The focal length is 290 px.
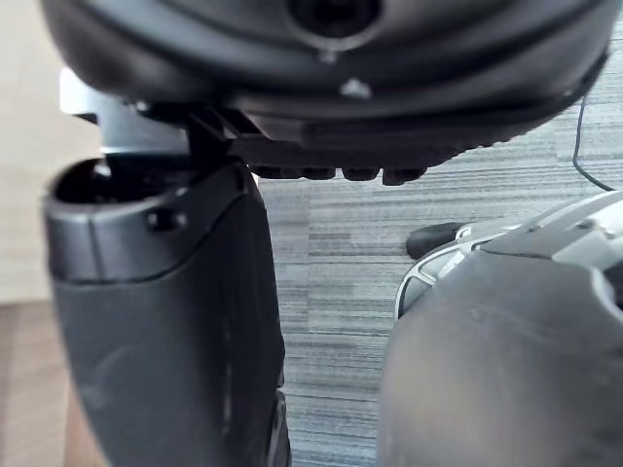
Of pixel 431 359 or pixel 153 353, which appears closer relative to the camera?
pixel 153 353

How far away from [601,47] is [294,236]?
56.6cm

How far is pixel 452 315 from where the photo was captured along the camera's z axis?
0.306ft

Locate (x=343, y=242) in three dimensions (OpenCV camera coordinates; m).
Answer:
(0.051, 0.008, 0.579)

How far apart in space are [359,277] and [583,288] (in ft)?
1.63

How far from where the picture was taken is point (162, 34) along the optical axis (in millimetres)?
39

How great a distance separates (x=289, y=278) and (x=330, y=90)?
562 millimetres

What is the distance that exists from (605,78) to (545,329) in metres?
0.71

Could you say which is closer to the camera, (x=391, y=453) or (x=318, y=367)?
(x=391, y=453)

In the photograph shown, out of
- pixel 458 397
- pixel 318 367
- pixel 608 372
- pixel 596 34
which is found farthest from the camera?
pixel 318 367

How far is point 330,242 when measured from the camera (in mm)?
585

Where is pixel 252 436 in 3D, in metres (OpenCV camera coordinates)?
(-0.015, 0.046, 0.068)

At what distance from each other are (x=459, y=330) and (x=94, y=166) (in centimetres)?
9.7

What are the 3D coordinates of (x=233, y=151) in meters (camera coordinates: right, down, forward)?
(-0.020, -0.021, 0.071)

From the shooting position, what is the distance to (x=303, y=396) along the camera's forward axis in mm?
563

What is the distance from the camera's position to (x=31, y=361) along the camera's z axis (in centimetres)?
51.5

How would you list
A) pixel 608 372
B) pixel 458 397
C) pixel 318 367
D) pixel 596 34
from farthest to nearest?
pixel 318 367 > pixel 458 397 > pixel 608 372 > pixel 596 34

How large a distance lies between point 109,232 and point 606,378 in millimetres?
111

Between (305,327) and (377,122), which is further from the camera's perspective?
(305,327)

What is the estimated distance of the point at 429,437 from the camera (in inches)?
3.76

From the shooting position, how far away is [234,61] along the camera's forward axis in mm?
42

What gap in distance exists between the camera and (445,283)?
0.12m

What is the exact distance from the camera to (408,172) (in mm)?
92
